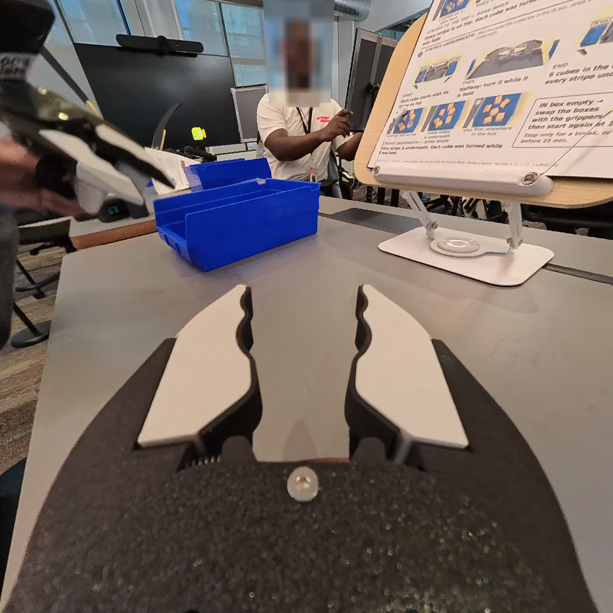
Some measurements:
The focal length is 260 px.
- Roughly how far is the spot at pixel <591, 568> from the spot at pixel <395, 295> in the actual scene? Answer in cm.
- 25.8 centimetres
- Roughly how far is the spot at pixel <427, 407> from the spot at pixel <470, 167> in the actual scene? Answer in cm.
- 33.7 centimetres
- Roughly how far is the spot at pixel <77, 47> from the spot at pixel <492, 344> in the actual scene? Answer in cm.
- 428.4 centimetres
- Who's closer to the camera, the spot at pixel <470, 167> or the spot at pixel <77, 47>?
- The spot at pixel <470, 167>
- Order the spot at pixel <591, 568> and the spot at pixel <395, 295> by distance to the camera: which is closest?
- The spot at pixel <591, 568>
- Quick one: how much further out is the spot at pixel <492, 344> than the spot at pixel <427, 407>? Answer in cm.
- 18.3 centimetres
